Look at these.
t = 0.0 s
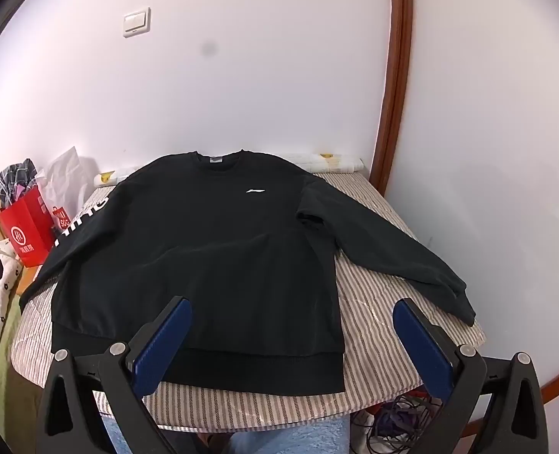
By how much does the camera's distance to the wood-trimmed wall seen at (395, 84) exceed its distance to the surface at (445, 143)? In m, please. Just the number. 0.123
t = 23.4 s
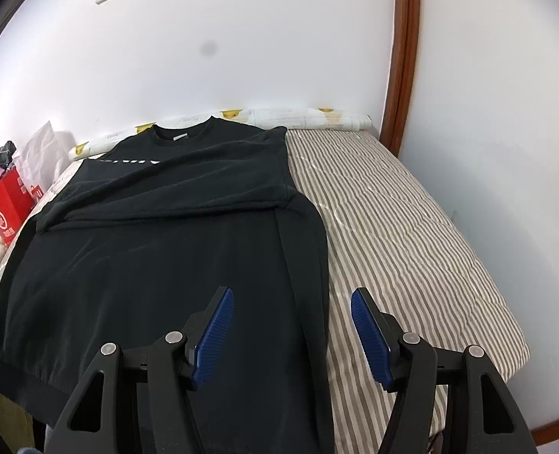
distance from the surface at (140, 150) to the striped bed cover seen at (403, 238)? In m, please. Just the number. 0.566
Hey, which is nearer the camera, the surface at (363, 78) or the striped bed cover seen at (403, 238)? striped bed cover seen at (403, 238)
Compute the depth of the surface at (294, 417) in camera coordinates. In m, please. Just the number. 0.148
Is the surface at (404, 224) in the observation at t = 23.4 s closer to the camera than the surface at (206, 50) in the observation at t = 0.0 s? Yes.
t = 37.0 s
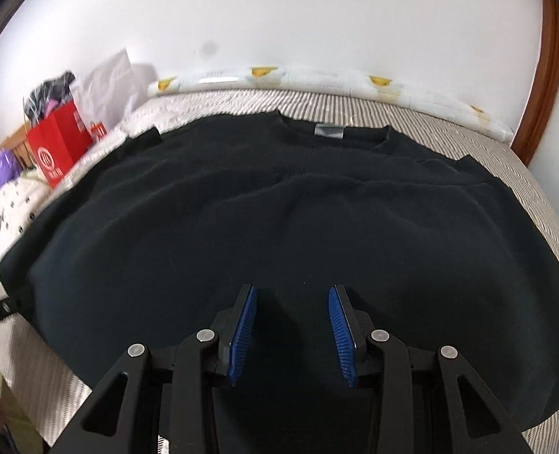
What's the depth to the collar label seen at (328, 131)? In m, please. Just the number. 0.261
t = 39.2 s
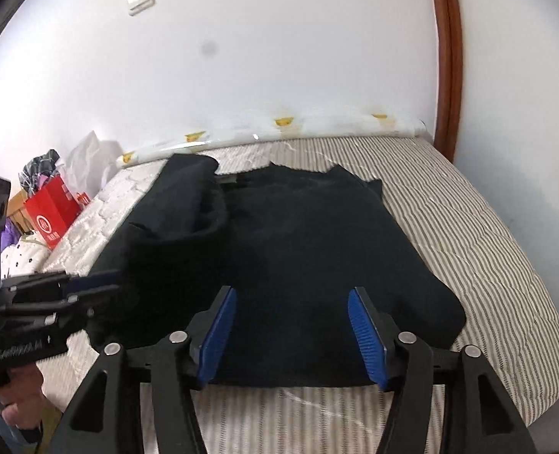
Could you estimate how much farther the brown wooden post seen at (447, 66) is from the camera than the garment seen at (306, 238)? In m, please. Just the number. 0.136
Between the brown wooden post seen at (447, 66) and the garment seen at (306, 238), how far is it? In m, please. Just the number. 0.613
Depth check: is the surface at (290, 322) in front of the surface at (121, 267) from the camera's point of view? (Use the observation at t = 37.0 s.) Yes.
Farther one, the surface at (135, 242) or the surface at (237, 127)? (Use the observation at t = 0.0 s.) surface at (237, 127)
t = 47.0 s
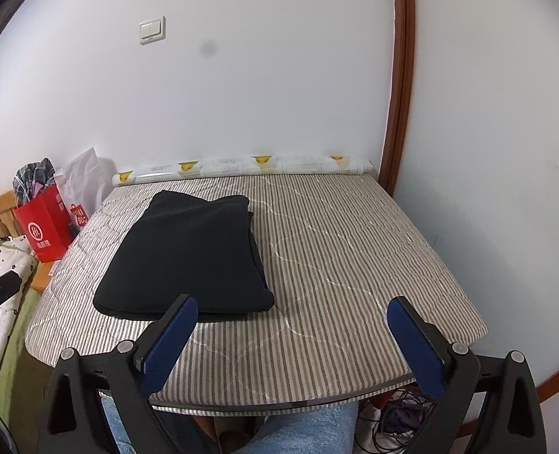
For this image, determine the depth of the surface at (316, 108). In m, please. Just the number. 0.717
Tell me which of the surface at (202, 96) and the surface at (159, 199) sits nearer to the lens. surface at (159, 199)
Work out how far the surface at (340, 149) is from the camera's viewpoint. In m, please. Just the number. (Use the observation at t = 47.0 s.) 0.813
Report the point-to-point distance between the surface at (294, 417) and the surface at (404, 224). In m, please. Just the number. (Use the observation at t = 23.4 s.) 0.288
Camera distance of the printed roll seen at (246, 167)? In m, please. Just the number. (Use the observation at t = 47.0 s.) 0.741
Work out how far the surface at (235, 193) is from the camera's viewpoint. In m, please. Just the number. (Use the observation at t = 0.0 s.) 0.548
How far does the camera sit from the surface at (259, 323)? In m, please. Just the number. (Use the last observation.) 0.347
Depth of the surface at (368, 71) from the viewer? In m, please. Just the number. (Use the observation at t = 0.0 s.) 0.707
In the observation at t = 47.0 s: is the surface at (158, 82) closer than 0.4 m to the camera No.
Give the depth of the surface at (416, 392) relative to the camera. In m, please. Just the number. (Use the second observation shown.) 0.047
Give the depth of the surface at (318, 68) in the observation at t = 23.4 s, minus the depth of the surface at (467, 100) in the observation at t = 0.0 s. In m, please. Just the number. 0.146
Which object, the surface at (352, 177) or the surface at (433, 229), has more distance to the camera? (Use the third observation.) surface at (352, 177)
